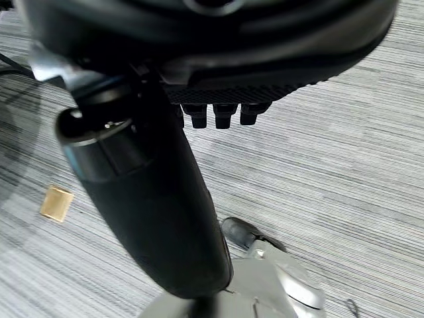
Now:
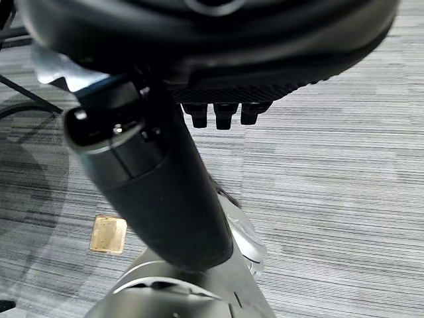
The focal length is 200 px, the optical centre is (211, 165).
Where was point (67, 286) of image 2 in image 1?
[16, 238]
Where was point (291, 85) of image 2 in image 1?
on the gripper
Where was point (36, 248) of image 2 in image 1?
[1, 200]
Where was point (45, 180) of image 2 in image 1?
[17, 142]
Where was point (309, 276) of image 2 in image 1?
hidden
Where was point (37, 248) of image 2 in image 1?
[1, 200]
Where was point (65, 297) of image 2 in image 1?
[12, 246]
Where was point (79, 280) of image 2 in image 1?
[25, 235]
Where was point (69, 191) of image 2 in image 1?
[34, 157]
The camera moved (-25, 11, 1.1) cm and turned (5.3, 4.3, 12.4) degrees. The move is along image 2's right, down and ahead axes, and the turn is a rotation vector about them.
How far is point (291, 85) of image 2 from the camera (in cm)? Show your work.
In image 1: it moves with the camera, so can't triangulate
Depth by eye ≈ 6.2 cm
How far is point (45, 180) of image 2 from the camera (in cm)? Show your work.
In image 1: (17, 142)
Lens distortion: small
With the camera's turn undone = (17, 142) rotated by (-5.3, -4.3, -12.4) degrees = (-14, 207)
Disparity in x = -14 − 45 = -59 px
Pixels from centre = -14 − 211 = -225 px
Depth = (focal length × move right − pixels from centre × move ahead) ÷ disparity = (200 × (-25) − (-225) × 1.1) ÷ (-59) = (-5000 − (-247.5)) ÷ (-59) = -4752.5 ÷ (-59) = 80.6 cm
